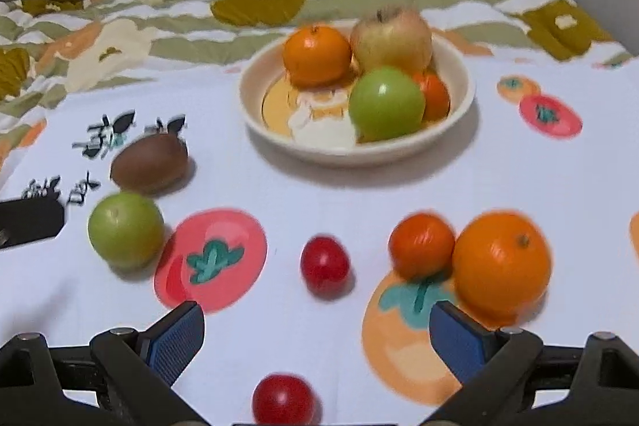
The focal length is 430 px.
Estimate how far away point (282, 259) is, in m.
0.270
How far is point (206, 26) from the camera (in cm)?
91.3
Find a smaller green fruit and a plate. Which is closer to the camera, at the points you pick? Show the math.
Smaller green fruit: pixel (385, 100), depth ≈ 28.7 cm
Plate: pixel (270, 102), depth ≈ 36.9 cm
Comparison: 28.7 < 36.9
Answer: smaller green fruit
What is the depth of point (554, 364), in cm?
7.9
